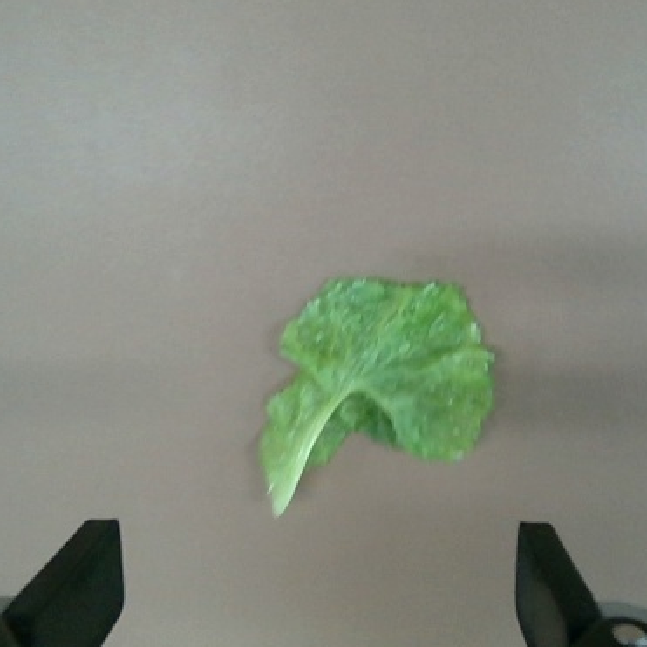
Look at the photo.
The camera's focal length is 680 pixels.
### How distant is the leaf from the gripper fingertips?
24.7 cm

